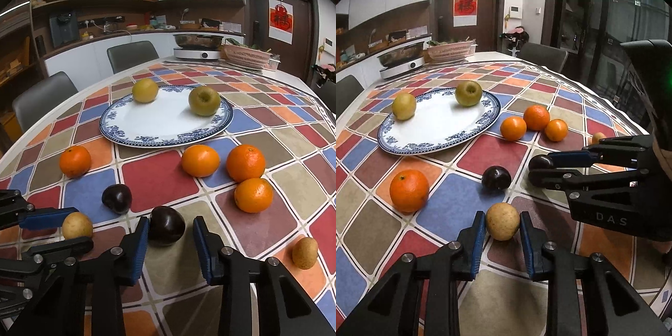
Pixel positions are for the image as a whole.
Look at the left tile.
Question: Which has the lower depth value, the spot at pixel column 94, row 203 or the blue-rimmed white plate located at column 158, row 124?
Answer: spot at pixel column 94, row 203

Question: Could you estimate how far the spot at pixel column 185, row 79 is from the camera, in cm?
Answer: 39.7

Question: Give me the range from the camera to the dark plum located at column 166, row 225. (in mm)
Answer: 105

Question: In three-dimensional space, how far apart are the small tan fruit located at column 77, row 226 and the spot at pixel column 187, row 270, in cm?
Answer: 8.9

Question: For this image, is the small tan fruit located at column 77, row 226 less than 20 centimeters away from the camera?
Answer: yes

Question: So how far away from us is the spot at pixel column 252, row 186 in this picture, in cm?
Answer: 11.6

